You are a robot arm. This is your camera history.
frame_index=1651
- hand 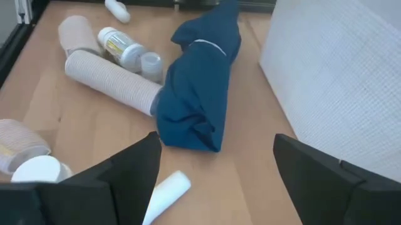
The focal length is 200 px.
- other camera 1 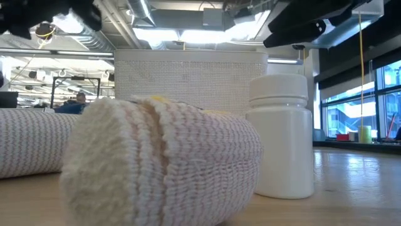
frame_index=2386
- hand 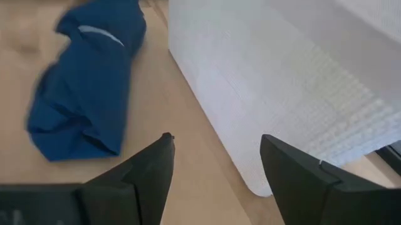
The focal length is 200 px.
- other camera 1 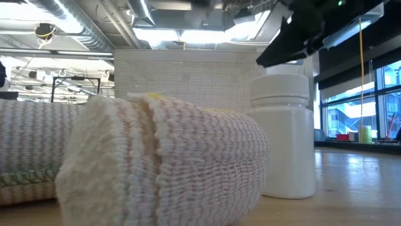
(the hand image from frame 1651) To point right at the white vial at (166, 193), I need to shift 0.047m left and 0.109m down.
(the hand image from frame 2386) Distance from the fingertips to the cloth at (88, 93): 0.171m.
